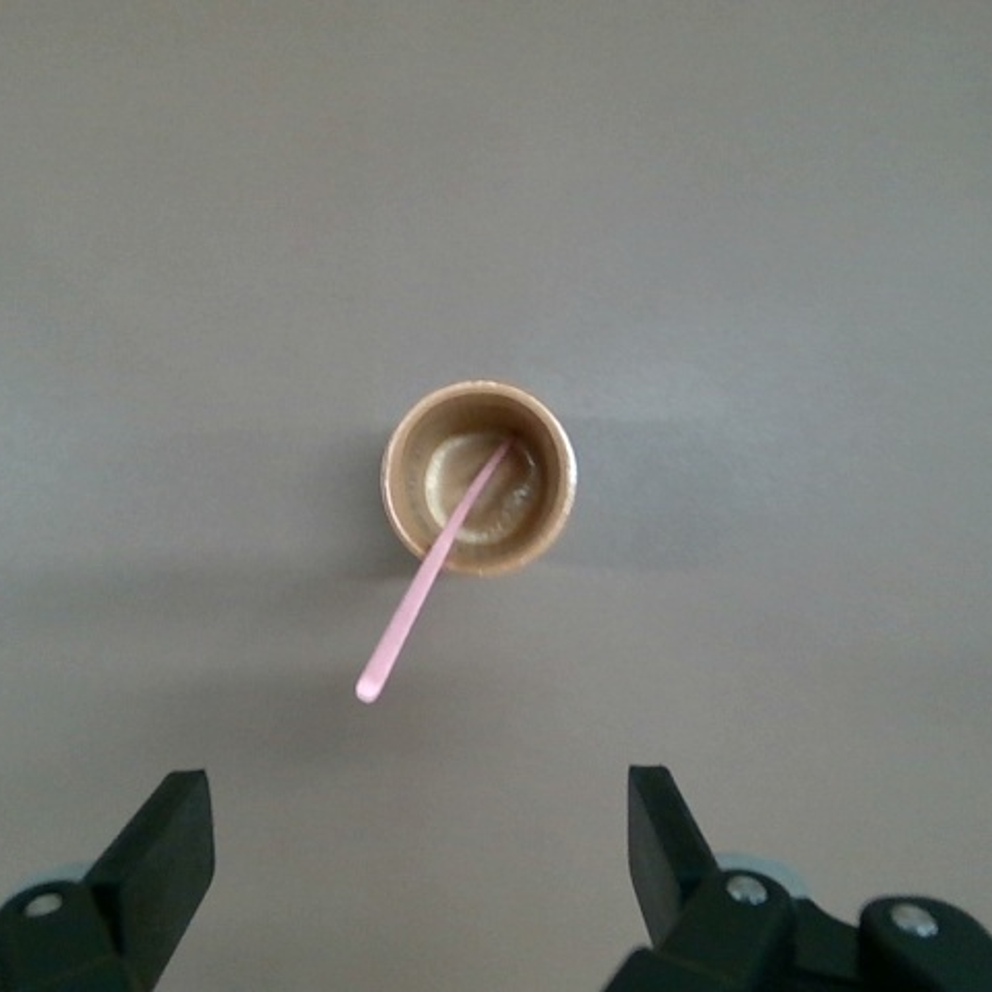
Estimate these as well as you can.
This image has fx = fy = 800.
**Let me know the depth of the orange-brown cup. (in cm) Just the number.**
41.8

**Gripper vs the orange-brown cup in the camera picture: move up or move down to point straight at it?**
up

